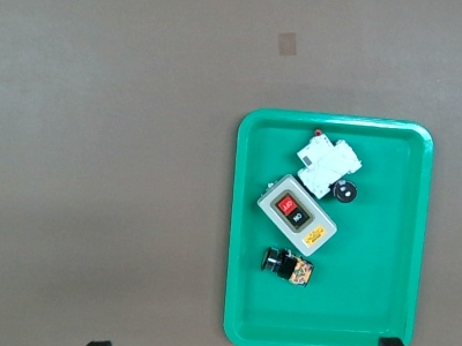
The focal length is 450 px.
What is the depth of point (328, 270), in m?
0.635
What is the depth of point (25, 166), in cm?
60.9
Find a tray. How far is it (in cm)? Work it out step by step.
Position in the image: (358, 298)
Opposite edges: (231, 226), (422, 242)
Apparent span = √((422 - 231)² + (242 - 226)²) = 192 px
True span ≈ 26.2 cm
Distance from the camera = focal length · true span / apparent span = 450 · 26.2 / 192 = 61.4 cm
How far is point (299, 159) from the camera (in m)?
0.617
